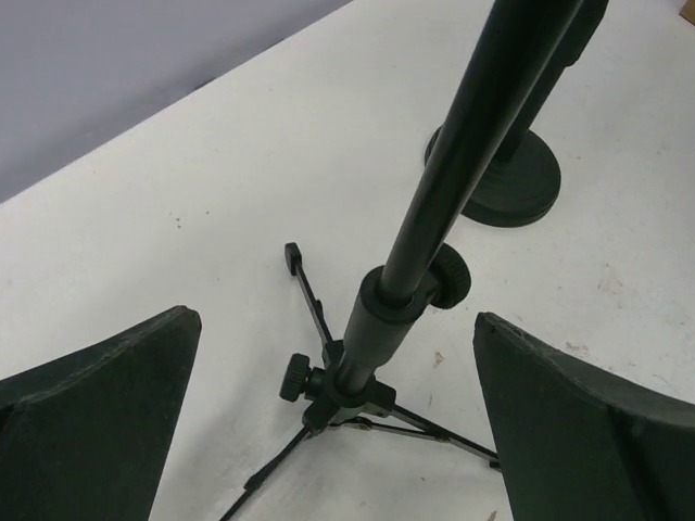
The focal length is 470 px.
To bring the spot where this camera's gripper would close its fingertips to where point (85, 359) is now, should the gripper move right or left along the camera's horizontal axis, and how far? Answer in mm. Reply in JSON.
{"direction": "left", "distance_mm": 50}

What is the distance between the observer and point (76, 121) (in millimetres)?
328

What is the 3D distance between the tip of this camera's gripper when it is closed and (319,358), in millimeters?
139

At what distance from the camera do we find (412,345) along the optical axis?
295 mm

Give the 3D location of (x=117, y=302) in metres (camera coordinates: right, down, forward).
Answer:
(-0.138, 0.025, 0.283)

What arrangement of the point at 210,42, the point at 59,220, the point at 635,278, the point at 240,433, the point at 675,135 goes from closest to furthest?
the point at 240,433
the point at 59,220
the point at 635,278
the point at 210,42
the point at 675,135

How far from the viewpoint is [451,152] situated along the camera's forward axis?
8.2 cm

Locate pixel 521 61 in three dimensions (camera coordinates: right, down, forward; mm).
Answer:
(24, -28, 66)

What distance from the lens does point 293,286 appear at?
30.5 cm

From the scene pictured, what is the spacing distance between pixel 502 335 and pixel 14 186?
1.105 ft

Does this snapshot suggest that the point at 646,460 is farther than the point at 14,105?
No

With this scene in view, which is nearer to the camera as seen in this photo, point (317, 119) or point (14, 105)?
point (14, 105)

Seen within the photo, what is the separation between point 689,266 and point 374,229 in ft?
0.818

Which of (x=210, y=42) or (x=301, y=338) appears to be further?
(x=210, y=42)

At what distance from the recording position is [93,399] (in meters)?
0.090

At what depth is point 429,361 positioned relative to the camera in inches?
11.44

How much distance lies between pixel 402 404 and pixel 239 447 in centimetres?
9.5

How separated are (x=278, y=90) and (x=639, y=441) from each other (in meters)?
0.387

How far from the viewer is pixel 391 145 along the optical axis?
38.2cm

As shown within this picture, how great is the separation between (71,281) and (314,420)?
18.4cm

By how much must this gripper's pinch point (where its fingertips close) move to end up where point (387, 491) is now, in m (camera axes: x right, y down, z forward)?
(0.026, 0.105, 0.100)

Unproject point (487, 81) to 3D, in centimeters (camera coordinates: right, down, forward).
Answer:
(2.1, -2.6, 7.0)

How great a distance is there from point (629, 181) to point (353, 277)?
266 mm

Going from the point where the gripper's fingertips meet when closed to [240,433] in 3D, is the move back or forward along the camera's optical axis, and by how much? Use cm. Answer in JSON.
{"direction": "forward", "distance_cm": 10.5}

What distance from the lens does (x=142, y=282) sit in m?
0.291

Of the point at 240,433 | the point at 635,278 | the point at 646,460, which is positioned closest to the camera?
the point at 646,460

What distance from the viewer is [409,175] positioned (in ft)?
1.209
